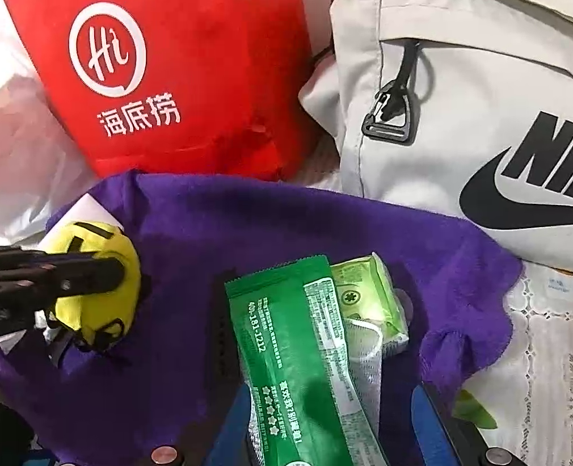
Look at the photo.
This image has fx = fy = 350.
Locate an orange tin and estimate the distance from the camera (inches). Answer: I don't see an orange tin.
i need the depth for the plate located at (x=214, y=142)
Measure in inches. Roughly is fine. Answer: I can't answer that: there isn't a plate in the photo.
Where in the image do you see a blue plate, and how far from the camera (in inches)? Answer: I can't find the blue plate in this picture.
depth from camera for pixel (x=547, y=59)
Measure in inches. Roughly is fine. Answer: In this image, the depth of pixel (x=547, y=59) is roughly 5 inches.
